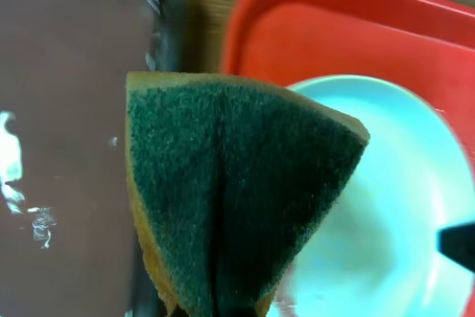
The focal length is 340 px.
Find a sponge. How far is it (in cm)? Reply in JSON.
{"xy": [242, 153], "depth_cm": 7.9}
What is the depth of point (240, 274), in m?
0.077
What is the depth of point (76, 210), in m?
0.167
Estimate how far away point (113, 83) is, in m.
0.166
